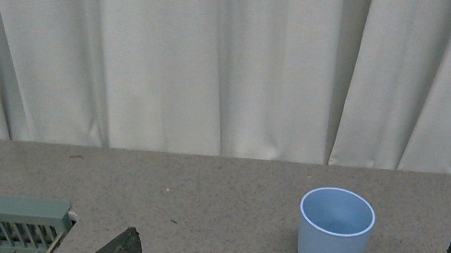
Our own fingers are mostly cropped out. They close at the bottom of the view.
Tell me if the blue cup is further right than the fingers.
=> Yes
how far is the blue cup in front of gripper along the direction its pointing
=> 20 cm
